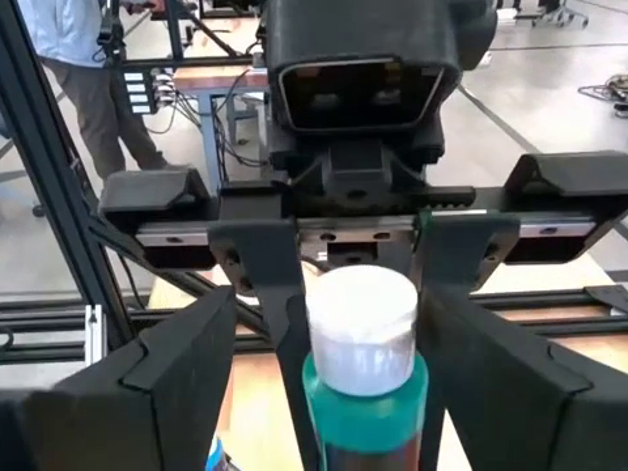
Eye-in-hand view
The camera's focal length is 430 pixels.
Q1. I'd like to know the distance between point (x=18, y=43) and point (x=506, y=140). I need it in millimetres. Say it as you would aloud.
A1. Three thousand one hundred fifty-three millimetres

Q2. Compute the depth of point (x=423, y=181) in camera coordinates. I need it in millimetres. Say it as you would aloud.
A2. One hundred fifty-five millimetres

Q3. What's the camera's distance to point (x=173, y=49) in millimetres? Say it as you would aloud.
A3. One thousand six hundred fifty millimetres

